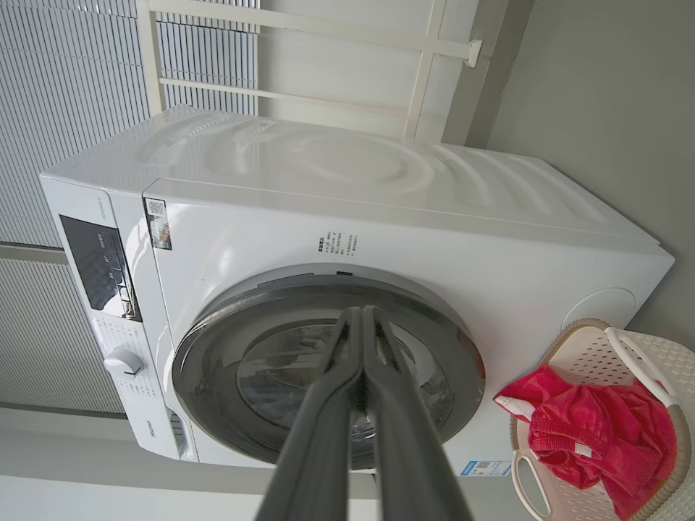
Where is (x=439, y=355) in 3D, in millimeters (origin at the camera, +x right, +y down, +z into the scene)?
(145, 152, 553)

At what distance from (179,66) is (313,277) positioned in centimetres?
126.6

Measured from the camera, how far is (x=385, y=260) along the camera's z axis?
1.651 feet

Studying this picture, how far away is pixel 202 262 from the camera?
50.7 centimetres

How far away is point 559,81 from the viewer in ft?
2.98

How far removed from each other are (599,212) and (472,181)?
23.5 centimetres

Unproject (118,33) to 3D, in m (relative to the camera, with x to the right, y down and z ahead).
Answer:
(-0.823, -0.815, 1.306)

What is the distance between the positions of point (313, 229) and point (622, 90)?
68.6cm

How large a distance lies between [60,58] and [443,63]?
4.646 ft

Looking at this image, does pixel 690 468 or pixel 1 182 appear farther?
pixel 1 182

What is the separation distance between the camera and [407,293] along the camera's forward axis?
48.3 cm

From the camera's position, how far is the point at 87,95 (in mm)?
1374

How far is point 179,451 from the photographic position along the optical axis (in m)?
0.77

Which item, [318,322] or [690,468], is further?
[318,322]

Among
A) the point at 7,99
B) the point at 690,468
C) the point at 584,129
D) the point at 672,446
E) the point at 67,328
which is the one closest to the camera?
the point at 690,468

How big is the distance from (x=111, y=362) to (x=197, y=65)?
1.17 metres

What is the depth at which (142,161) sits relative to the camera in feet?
1.75

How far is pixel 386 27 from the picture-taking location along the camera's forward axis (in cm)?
132.2

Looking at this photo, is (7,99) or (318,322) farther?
(7,99)

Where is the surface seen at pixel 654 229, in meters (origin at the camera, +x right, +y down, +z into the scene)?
(0.510, -0.052, 0.576)

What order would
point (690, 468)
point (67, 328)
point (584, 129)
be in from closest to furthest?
point (690, 468) → point (584, 129) → point (67, 328)

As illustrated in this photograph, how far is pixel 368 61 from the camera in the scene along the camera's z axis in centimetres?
136.4

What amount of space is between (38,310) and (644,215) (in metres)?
2.32
